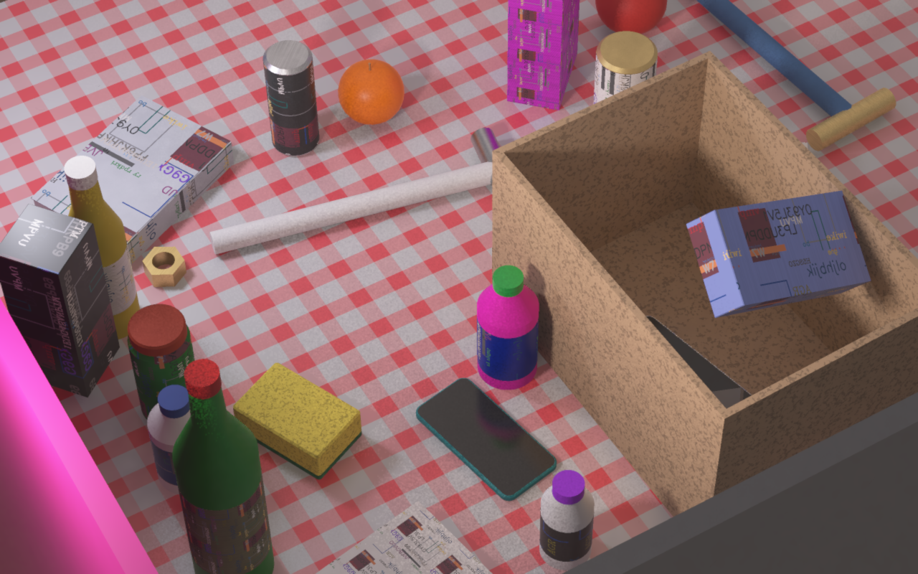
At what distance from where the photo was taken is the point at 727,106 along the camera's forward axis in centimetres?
216.6

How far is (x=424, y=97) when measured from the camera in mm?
2437

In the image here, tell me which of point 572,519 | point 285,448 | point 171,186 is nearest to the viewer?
point 572,519

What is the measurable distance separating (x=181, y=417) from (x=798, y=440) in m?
0.578

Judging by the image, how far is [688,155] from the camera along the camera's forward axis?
2258 millimetres

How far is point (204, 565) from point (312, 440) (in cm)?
17.6

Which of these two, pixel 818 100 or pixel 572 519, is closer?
pixel 572 519

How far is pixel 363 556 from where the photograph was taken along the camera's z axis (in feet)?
6.576

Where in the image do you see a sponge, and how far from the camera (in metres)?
[299, 420], 2.099 metres

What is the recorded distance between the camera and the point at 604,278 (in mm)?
1975

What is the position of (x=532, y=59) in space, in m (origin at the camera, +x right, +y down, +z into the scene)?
(0.081, -0.252, 2.369)

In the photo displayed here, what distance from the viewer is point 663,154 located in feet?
7.324

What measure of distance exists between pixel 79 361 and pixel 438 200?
0.445 m

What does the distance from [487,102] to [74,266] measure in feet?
1.914

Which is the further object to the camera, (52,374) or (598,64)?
(598,64)

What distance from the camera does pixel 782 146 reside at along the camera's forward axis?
210.2 cm

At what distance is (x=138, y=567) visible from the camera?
1504 mm

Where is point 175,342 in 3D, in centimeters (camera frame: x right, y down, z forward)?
(-27.1, 5.3, 204.8)
